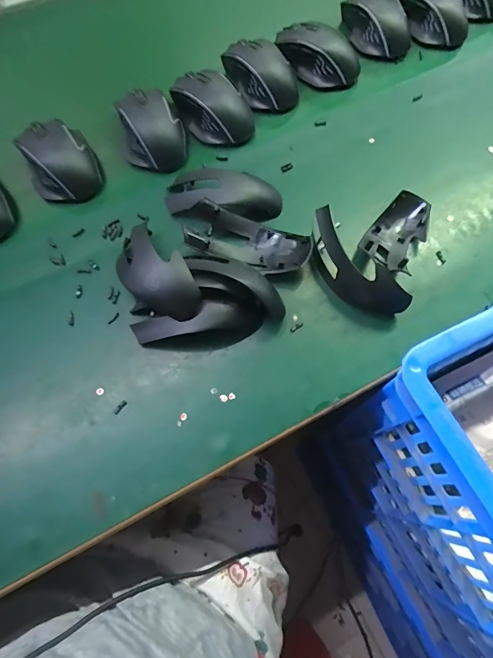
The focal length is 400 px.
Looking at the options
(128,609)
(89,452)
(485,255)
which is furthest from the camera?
(485,255)

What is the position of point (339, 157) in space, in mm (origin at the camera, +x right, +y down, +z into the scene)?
(104, -191, 442)

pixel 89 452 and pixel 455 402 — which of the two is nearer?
pixel 89 452

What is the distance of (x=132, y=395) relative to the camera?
13.50 inches

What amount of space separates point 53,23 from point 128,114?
9.8 cm

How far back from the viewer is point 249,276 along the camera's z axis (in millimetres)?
347

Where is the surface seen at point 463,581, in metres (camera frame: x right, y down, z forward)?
(0.205, 0.239, 0.375)

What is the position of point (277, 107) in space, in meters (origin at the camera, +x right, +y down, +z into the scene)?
(0.036, -0.264, 0.472)

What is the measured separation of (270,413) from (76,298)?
212 millimetres

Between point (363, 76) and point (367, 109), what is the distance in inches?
2.42

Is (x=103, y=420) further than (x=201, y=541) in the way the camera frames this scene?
No

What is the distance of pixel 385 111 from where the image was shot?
46.9cm

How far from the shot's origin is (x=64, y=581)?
15.29 inches

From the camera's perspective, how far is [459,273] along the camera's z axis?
392 millimetres

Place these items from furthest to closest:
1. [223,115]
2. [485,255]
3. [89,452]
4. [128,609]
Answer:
[223,115] → [485,255] → [128,609] → [89,452]

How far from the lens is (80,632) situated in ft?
1.14

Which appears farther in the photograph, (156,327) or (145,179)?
(145,179)

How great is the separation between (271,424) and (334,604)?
2.725 feet

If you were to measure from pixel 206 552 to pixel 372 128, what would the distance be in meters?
0.52

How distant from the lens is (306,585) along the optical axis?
36.68 inches

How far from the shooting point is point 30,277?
40.0cm

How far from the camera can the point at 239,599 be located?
0.43 meters

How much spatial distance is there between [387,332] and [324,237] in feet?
0.35
